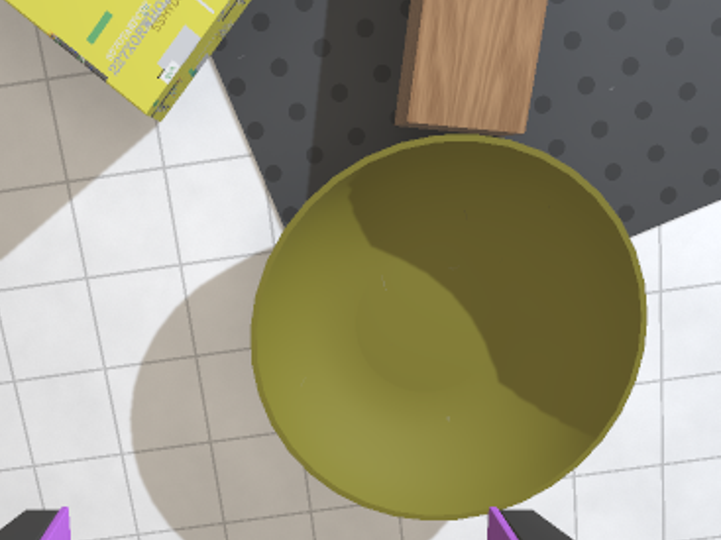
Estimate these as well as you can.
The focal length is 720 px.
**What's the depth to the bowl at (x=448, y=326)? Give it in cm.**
39.6cm

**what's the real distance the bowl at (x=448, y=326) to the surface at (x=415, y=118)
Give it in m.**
0.113m

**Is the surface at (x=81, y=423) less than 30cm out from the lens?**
No

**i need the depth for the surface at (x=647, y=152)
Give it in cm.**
40.1cm

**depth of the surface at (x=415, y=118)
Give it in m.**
0.350m

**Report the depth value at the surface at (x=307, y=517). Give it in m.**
0.406m

